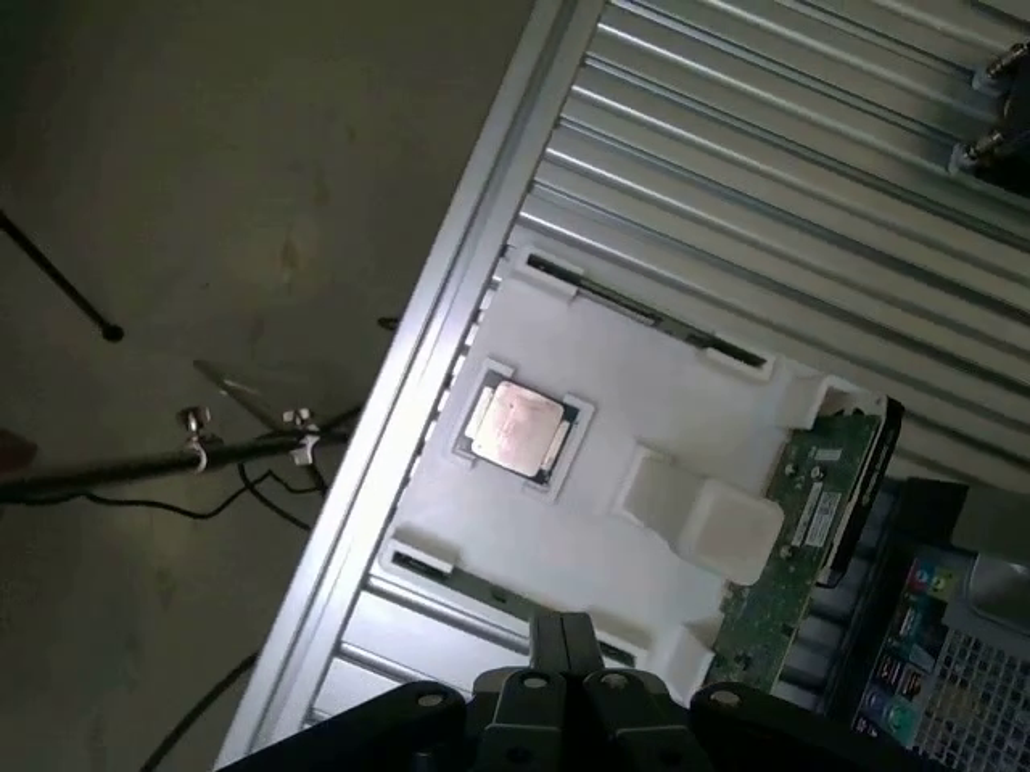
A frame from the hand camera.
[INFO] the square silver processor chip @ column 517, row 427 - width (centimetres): 5
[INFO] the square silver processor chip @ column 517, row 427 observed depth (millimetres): 331
